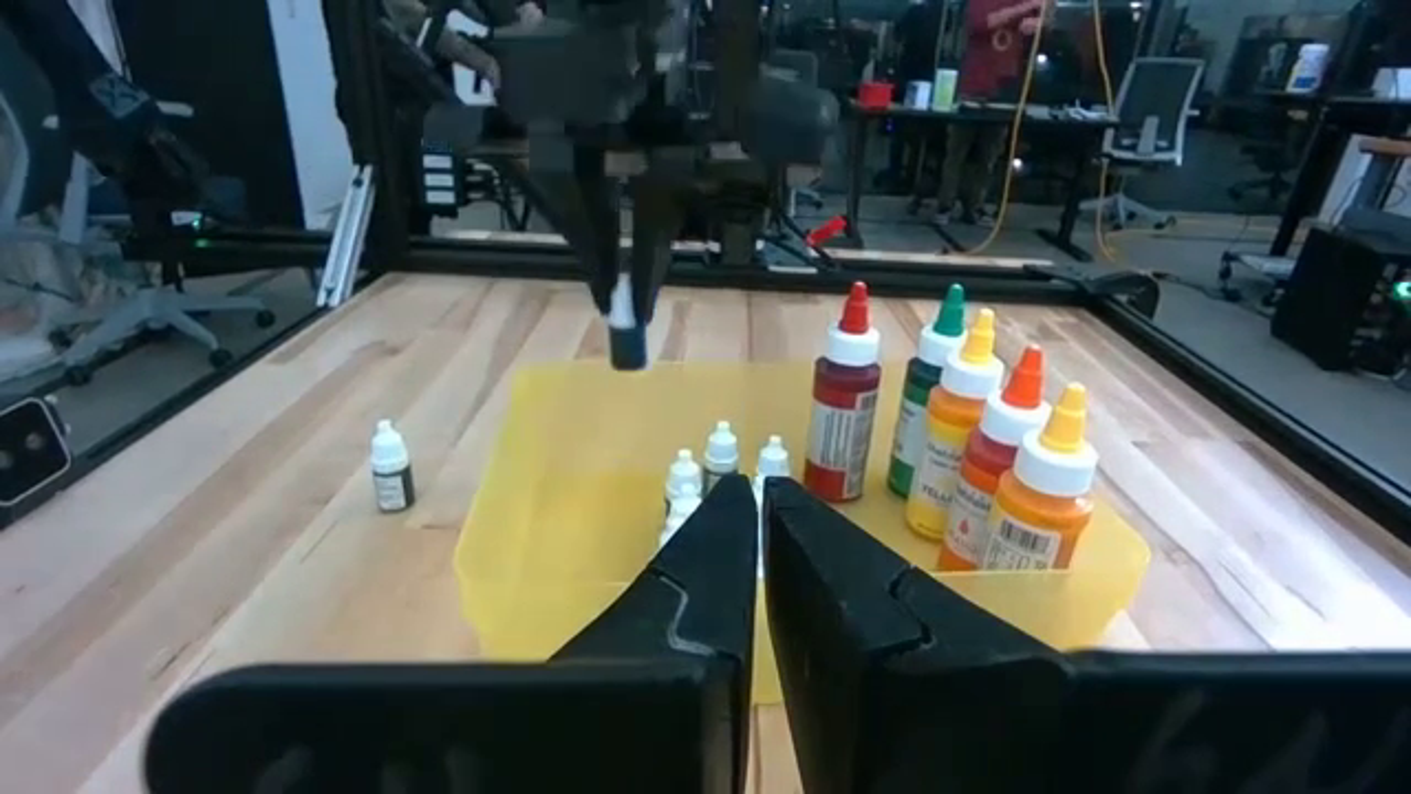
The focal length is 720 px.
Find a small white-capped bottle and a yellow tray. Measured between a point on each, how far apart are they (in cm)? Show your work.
Small white-capped bottle: pixel (393, 488), depth ~ 37.1 cm
Yellow tray: pixel (556, 548), depth ~ 35.6 cm
Gap across the image ~ 9.2 cm
Depth gap = 37.1 - 35.6 = 1.5 cm
Straight-line distance = sqrt(gap across the image**2 + depth gap**2) = sqrt(9.2**2 + 1.5**2) = 9.3 cm
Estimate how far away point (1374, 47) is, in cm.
343.0
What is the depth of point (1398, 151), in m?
2.980
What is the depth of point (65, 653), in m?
0.282
